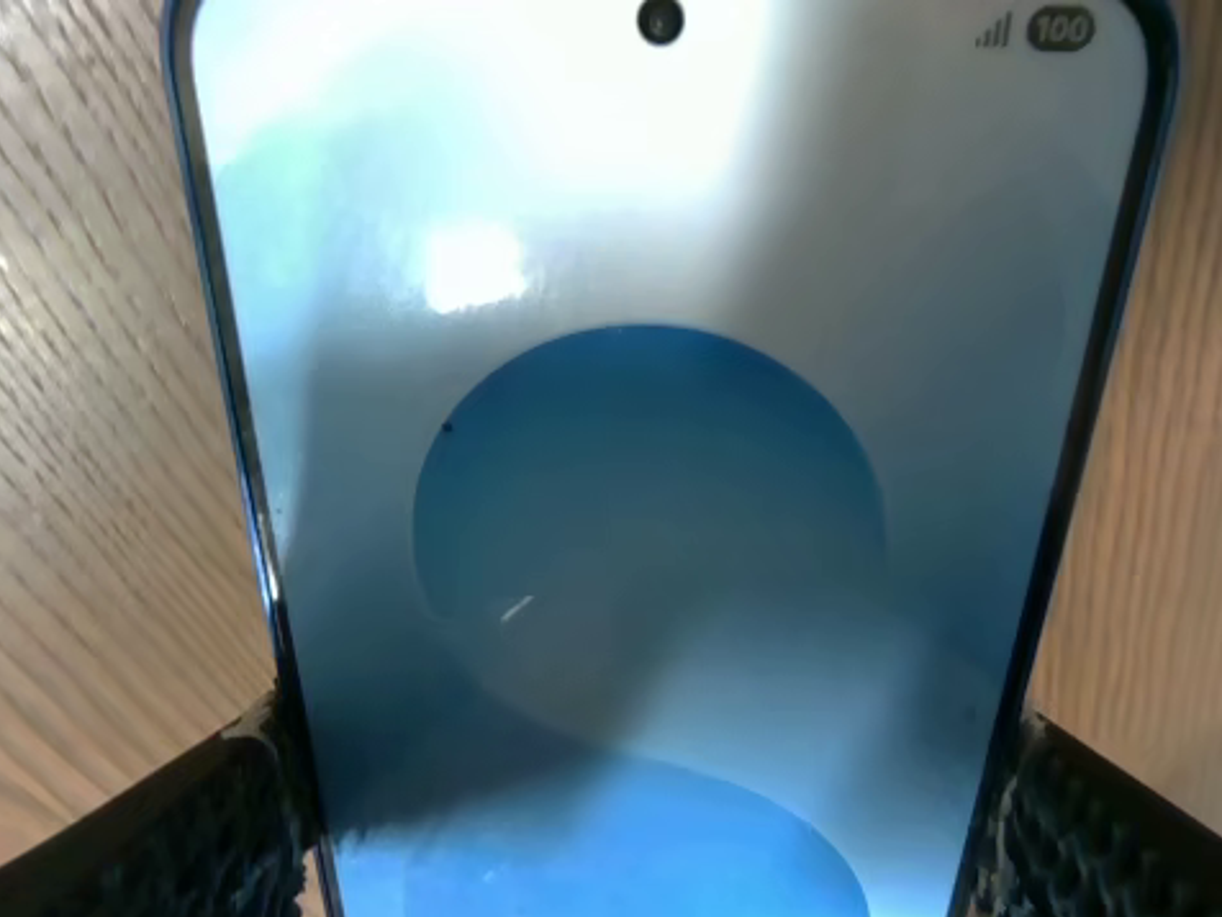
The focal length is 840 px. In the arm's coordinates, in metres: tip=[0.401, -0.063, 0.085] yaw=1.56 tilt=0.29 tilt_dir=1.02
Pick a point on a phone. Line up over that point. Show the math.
Phone: pixel (661, 517)
Going straight down, the gripper lands at: (645, 758)
Gap right in the picture ≈ 0.002 m
Gap up in the picture ≈ 0.034 m
Picture right, in the arm's axes = (cos(yaw), sin(yaw)) = (cos(1.56), sin(1.56)) = (0.011, 1.000)
Picture up, in the arm's axes = (-sin(yaw), cos(yaw)) = (-1.000, 0.011)
Move = gap right · picture right + gap up · picture up = 0.002 · (0.011, 1.000) + 0.034 · (-1.000, 0.011) = (-0.034, 0.002) m
Goal = tip + move = (0.401, -0.063) + (-0.034, 0.002) = (0.367, -0.061) m
Length of the move = √((-0.034)² + 0.002²) = 0.034 m
Lined up already (within 0.02 m)? 0.034 ≥ 0.02, so no
